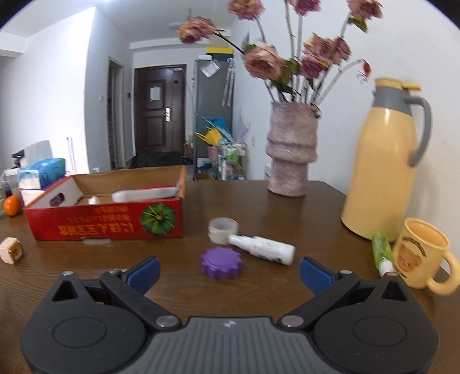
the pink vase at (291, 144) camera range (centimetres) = 48.1
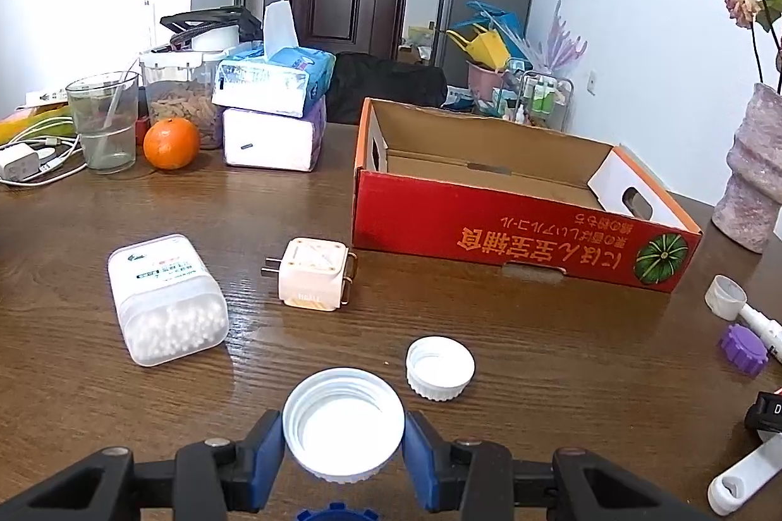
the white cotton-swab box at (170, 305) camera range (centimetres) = 26.3
